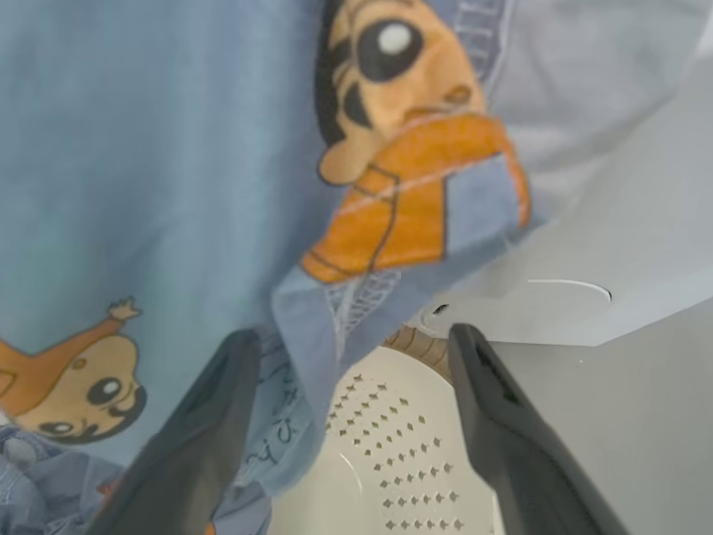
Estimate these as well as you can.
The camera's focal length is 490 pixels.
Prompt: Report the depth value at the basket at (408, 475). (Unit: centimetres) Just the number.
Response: 26.2

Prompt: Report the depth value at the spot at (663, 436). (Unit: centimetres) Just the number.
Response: 37.7

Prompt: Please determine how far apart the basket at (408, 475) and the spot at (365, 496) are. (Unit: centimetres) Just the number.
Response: 5.6

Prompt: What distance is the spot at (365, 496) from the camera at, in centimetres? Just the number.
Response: 30.3

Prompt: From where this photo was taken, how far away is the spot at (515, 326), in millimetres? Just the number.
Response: 327

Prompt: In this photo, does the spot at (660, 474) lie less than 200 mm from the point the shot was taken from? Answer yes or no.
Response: no

